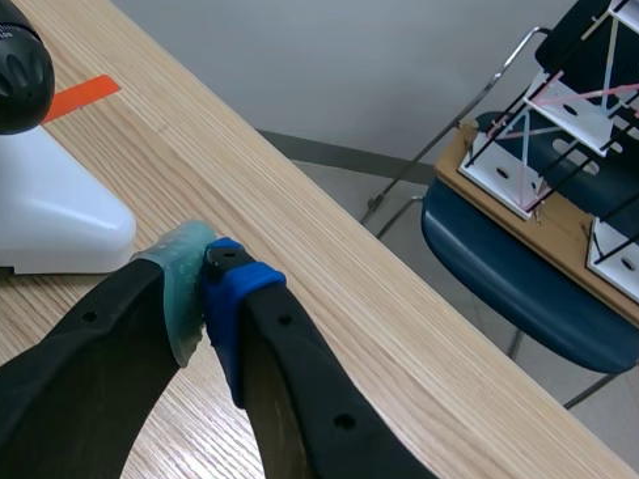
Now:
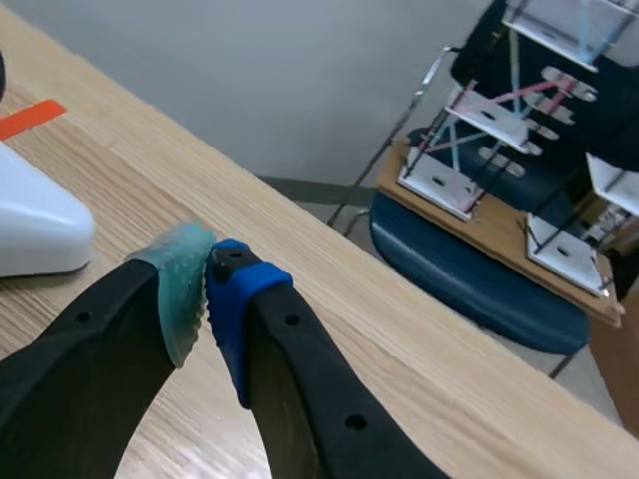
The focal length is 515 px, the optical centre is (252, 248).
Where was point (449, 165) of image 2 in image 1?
[518, 157]
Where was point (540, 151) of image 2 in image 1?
[621, 149]
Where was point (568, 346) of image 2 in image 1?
[615, 365]
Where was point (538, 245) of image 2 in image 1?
[601, 255]
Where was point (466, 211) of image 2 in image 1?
[528, 210]
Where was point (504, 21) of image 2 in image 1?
[609, 8]
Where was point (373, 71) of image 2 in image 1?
[451, 43]
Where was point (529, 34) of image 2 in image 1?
[633, 26]
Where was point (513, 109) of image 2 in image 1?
[601, 104]
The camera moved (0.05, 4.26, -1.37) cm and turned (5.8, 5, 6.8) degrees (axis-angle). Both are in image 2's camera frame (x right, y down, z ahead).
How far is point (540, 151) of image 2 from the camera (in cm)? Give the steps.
Match in image 1: (621, 149)
Lens distortion: too large to triangulate
Depth ≈ 112.3 cm
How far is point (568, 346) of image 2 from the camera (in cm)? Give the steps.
Match in image 1: (615, 365)
Lens distortion: too large to triangulate
Depth ≈ 90.4 cm
